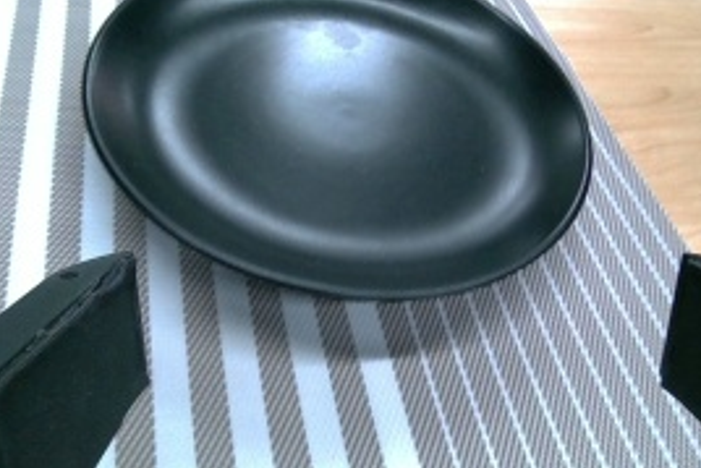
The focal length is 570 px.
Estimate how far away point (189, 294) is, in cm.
20.2
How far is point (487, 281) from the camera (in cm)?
19.0
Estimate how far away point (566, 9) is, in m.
0.359
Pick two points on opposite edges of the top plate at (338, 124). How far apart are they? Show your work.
Physical size ≈ 20.2 cm
Edge pixels: (86, 65), (586, 180)
Size in pixels = sqrt((586 - 86)^2 + (180 - 65)^2) = 513 px
